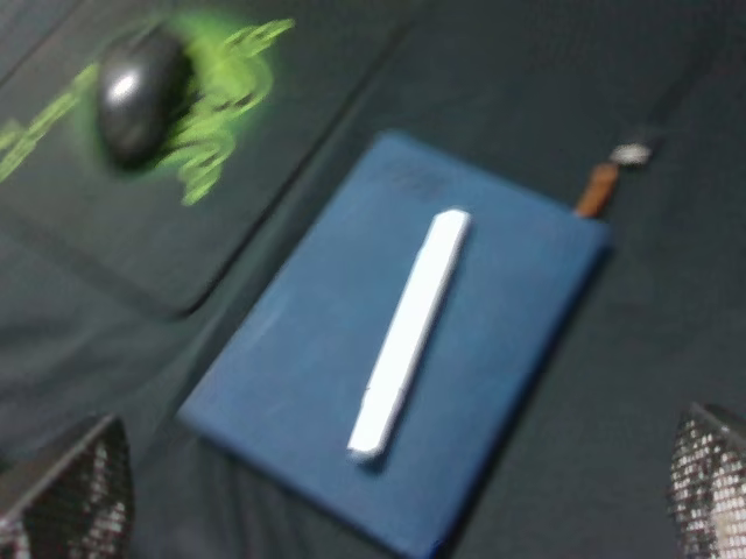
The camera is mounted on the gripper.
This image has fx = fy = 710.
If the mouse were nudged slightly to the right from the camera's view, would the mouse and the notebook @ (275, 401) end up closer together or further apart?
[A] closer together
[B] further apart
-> A
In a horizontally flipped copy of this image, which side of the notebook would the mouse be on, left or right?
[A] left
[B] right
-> B
